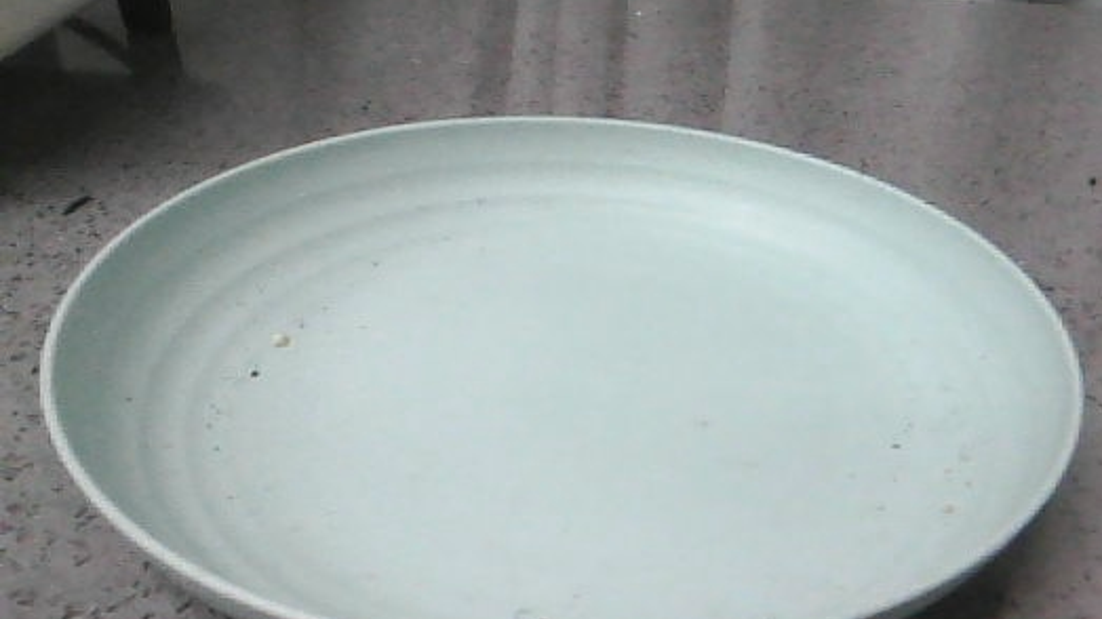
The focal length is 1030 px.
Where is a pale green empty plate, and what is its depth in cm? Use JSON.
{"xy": [546, 375], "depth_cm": 23.7}
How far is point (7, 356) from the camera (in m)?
0.234
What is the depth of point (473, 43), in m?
0.435
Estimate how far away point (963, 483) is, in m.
0.210
